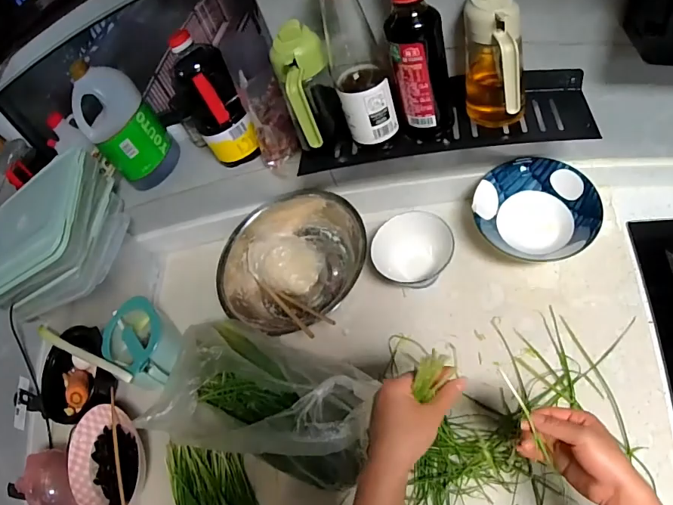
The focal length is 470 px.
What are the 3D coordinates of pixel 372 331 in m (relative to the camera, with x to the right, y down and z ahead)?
(0.056, 0.125, 0.730)

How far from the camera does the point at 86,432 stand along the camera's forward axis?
73.9 cm

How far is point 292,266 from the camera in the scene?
789 mm

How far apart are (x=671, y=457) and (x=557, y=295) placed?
0.31 m

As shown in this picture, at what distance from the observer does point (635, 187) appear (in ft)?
2.28

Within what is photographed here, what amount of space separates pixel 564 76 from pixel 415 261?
0.37 meters

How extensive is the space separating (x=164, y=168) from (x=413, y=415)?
0.71 meters

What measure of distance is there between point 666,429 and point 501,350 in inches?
11.03

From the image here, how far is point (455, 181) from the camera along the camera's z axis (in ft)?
2.51

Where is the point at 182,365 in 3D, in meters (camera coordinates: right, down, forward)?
(-0.226, 0.148, 0.625)

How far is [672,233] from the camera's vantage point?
62.9 cm

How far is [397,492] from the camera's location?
367 millimetres

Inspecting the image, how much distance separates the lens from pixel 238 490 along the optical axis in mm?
642

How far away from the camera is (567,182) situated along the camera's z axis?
694 millimetres

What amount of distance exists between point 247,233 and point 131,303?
0.27 meters

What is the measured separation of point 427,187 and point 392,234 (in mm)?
121

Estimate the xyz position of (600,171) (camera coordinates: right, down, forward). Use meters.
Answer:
(0.441, -0.155, 0.700)

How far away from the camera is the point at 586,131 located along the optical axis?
1.759 feet
